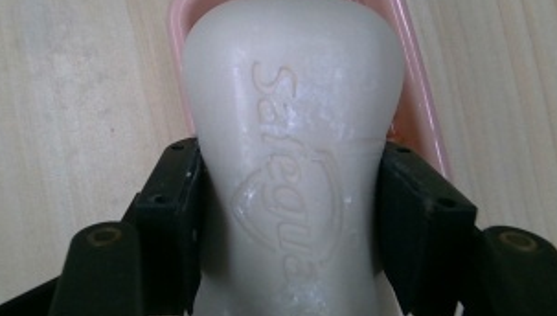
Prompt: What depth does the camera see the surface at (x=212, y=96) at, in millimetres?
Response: ~75 millimetres

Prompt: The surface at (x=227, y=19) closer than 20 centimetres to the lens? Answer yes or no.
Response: Yes

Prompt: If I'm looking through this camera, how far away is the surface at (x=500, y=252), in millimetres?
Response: ~67 millimetres

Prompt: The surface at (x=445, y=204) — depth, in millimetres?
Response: ~72 millimetres

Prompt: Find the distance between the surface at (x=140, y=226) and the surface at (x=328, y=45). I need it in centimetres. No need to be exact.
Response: ~5 centimetres

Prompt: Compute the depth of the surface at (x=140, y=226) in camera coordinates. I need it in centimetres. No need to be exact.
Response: ~7 centimetres

